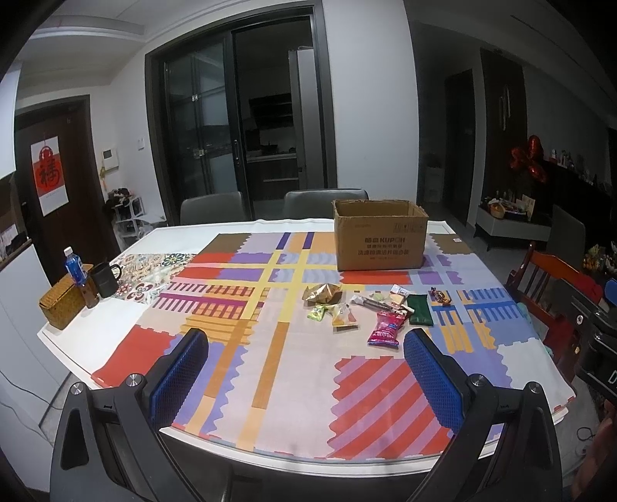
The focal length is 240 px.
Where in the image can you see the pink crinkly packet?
(386, 328)

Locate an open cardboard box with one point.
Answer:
[381, 239]

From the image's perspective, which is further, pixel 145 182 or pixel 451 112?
pixel 451 112

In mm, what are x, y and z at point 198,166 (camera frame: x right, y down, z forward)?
(-935, -840, 1799)

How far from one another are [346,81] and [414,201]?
100.5 cm

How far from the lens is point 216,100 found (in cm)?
148.6

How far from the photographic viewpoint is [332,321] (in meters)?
0.442

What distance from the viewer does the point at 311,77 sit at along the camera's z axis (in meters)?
1.363

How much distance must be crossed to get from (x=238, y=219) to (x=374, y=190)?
3.305 ft

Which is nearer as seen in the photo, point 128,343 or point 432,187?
point 128,343

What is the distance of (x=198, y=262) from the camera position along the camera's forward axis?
0.740 metres

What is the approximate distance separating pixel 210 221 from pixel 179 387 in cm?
117.4

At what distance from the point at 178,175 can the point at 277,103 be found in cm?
219.7

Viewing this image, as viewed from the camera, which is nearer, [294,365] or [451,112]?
[294,365]

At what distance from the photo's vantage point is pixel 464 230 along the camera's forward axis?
249.3 centimetres

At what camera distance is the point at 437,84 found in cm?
253.4

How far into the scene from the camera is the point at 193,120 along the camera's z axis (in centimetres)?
158.3

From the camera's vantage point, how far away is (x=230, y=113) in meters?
1.515

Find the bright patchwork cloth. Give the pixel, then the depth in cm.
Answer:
[270, 371], 37.6 cm

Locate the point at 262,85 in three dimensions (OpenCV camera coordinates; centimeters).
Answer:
(-68.0, -276.5, 290.2)
